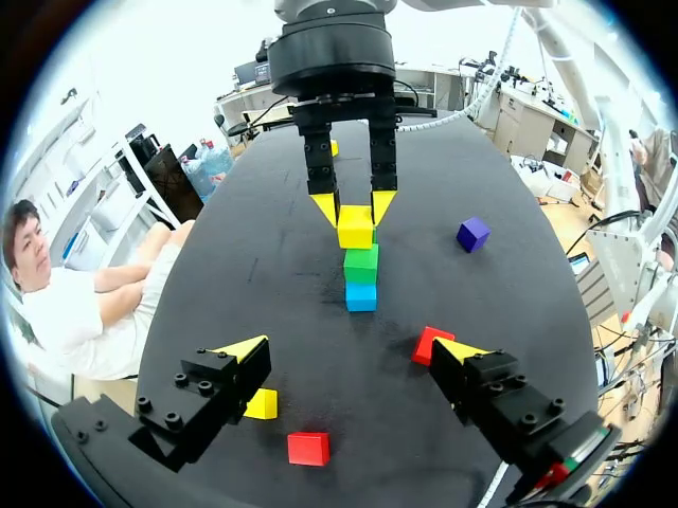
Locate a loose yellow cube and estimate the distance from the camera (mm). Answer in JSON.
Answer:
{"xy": [260, 403], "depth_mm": 161}

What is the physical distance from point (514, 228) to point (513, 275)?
9.6 cm

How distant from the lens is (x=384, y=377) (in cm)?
19.6

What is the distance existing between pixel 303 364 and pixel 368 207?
171 mm

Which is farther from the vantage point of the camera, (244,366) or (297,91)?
(297,91)

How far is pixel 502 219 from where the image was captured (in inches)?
11.63

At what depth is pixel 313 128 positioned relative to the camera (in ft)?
0.489

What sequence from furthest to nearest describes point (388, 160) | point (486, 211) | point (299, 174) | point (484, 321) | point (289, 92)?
point (299, 174) > point (486, 211) > point (484, 321) > point (388, 160) > point (289, 92)

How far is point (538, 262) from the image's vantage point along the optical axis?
0.795ft

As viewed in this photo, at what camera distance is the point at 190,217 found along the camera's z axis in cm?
148.7

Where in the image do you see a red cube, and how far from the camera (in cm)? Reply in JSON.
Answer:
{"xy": [308, 447], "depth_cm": 13.7}

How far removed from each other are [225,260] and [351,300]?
21.1 cm

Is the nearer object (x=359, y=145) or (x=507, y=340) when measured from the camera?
(x=507, y=340)

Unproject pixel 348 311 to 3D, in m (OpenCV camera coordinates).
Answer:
(-0.001, 0.058, 0.241)

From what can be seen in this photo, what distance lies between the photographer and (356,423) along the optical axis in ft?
0.557

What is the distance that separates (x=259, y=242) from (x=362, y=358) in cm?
21.9

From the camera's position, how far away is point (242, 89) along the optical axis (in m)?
1.832

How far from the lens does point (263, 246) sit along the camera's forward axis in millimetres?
309

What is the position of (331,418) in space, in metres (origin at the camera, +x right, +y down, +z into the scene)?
(-0.018, 0.154, 0.175)
